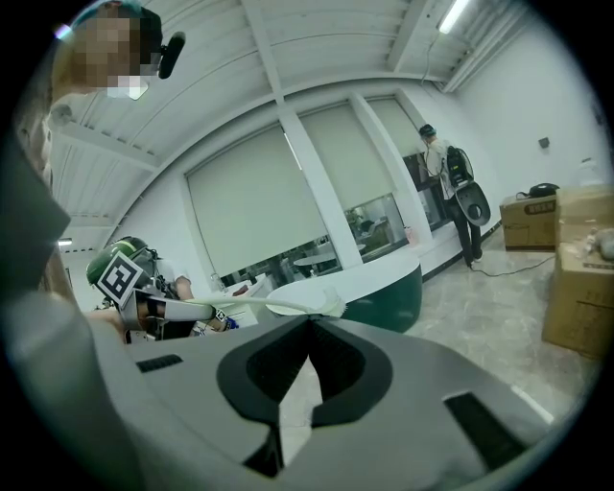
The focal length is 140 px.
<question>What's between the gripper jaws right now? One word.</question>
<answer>Nothing</answer>
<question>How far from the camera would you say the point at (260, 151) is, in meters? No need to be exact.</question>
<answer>1.6</answer>
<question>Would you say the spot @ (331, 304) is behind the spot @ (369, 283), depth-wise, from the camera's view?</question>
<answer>Nope.</answer>
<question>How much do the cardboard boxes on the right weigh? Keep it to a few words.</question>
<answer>Can't tell from the photo.</answer>
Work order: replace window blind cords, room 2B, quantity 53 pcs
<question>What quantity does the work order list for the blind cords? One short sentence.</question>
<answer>The work order lists 53 pcs.</answer>
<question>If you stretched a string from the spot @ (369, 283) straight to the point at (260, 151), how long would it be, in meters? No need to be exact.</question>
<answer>2.0</answer>
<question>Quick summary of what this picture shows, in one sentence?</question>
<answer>A fisheye view over a gripper in a white room with people wearing headgear, windows with pale blinds, a curved white-topped table with a green base, and cardboard boxes on the right.</answer>
